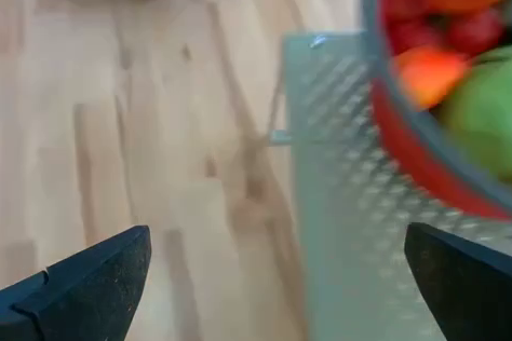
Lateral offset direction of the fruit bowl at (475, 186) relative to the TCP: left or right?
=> Right
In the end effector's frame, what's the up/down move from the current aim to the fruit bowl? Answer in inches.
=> Up 0.4 inches
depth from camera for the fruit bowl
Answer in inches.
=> 5.1 inches
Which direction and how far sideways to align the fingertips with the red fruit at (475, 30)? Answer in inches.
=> Right 3.8 inches
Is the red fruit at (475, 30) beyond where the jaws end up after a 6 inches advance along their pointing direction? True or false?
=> False
